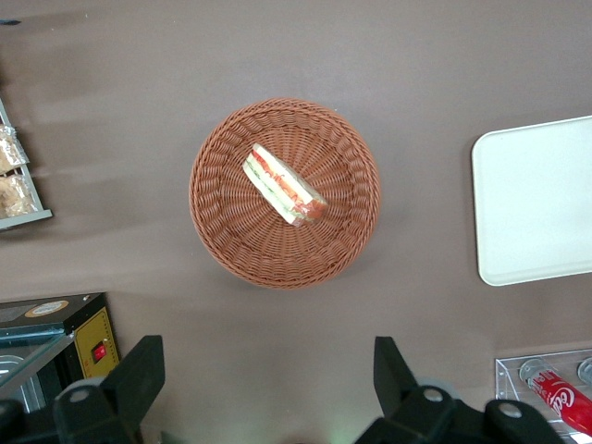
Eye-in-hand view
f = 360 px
farthest of the point at (199, 316) and the sandwich located at (282, 186):
point at (199, 316)
the basket located at (222, 223) camera range (m):
0.597
depth of the tray located at (536, 203) (m):
0.601
the point at (89, 203) depth from viewpoint (m):
0.611
the point at (420, 242) range from camera (m):
0.620
distance the basket located at (222, 223) to the tray located at (536, 203) (m):
0.530
